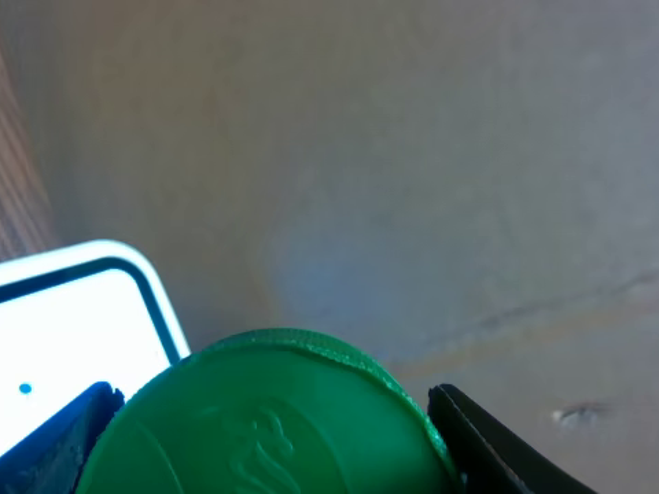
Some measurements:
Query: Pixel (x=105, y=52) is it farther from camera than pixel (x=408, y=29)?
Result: Yes
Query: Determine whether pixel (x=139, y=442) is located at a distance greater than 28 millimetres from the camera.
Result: Yes
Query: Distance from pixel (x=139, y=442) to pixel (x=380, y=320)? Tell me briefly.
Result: My estimate is 153 millimetres.
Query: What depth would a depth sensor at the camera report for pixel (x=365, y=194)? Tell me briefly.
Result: 213 millimetres from the camera.
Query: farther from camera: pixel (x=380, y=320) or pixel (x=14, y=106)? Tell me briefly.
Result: Pixel (x=14, y=106) lies farther out.
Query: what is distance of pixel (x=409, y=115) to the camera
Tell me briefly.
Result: About 206 millimetres.
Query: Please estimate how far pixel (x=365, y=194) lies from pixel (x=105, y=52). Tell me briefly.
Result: Best guess: 187 millimetres.
